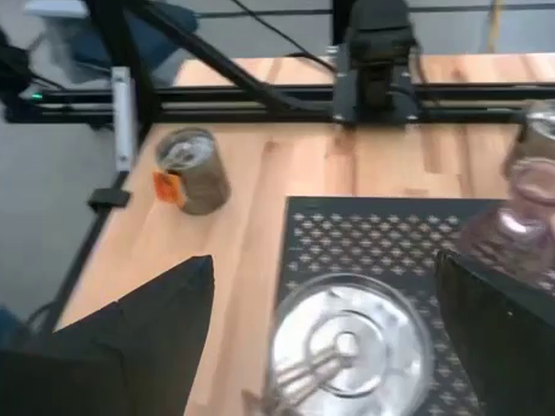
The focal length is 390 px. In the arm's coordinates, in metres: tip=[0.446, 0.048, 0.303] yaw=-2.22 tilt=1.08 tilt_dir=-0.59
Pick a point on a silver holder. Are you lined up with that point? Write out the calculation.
Silver holder: at (348, 336)
Going straight down, the gripper lands at: (334, 373)
Error right in the image ≈ 0.008 m
Error up in the image ≈ 0.017 m
Image right, in the arm's axes = (cos(yaw), sin(yaw)) = (cos(-2.22), sin(-2.22)) = (-0.605, -0.797)
Image up, in the arm's axes = (-sin(yaw), cos(yaw)) = (0.797, -0.605)
Move = error right × image right + error up × image up = 0.008 × (-0.605, -0.797) + 0.017 × (0.797, -0.605) = (0.009, -0.017) m
Target = tip + move = (0.446, 0.048) + (0.009, -0.017) = (0.455, 0.031) m
Length of the move = √(0.009² + (-0.017)²) = 0.019 m
Lined up (within 0.02 m)? 0.019 < 0.02, so yes
